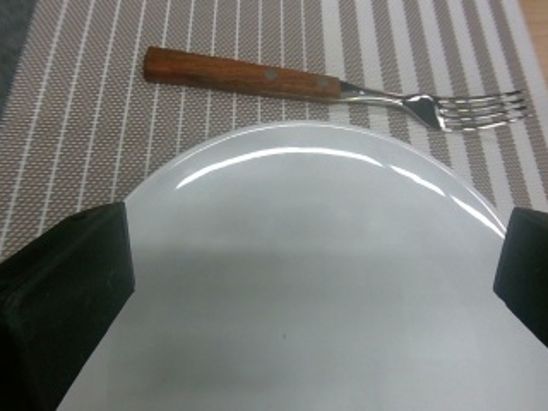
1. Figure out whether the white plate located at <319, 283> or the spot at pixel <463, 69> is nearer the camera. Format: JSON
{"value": "white plate located at <319, 283>"}
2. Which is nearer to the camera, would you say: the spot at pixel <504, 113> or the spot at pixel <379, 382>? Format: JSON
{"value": "spot at pixel <379, 382>"}
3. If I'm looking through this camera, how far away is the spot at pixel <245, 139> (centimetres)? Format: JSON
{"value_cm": 16.4}
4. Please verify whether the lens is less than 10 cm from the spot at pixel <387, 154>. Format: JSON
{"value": false}
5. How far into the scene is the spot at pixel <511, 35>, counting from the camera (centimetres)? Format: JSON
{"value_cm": 25.0}
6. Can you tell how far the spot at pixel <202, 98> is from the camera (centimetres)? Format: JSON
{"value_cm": 19.0}
